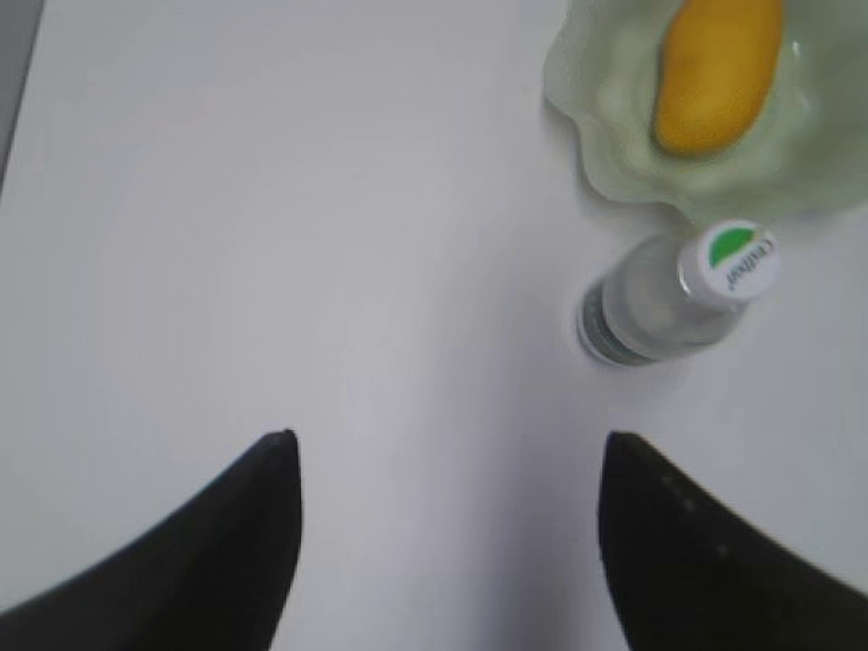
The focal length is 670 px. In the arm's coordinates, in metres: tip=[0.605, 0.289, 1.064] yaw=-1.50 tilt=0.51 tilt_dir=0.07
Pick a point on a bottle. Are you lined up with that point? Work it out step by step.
Bottle: pixel (676, 294)
Going straight down, the gripper lands at: (438, 419)
Gap right in the picture ~ 0.098 m
Gap up in the picture ~ 0.057 m
Picture right, in the arm's axes = (cos(yaw), sin(yaw)) = (cos(-1.50), sin(-1.50)) = (0.071, -0.997)
Picture up, in the arm's axes = (-sin(yaw), cos(yaw)) = (0.997, 0.071)
Move = gap right * picture right + gap up * picture up = 0.098 * (0.071, -0.997) + 0.057 * (0.997, 0.071) = (0.064, -0.094) m
Goal = tip + move = (0.605, 0.289) + (0.064, -0.094) = (0.669, 0.195) m
Length of the move = sqrt(0.064**2 + (-0.094)**2) = 0.114 m
Lined up (within 0.02 m)? 0.114 >= 0.02, so no
